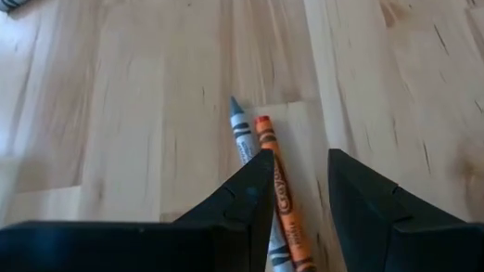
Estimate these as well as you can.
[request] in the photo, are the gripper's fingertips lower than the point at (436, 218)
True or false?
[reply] False.
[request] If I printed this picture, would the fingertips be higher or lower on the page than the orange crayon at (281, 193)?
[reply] The fingertips are higher in the picture.
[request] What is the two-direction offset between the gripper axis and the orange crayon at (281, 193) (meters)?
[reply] Shift 0.008 meters to the left and 0.028 meters down.
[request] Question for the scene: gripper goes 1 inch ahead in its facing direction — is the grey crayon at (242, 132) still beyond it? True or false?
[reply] true
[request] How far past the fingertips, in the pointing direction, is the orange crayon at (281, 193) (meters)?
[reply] Looks like 0.022 meters.
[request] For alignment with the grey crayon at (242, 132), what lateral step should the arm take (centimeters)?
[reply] Roughly 2.7 centimeters to the left.
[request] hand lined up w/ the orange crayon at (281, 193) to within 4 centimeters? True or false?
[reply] true
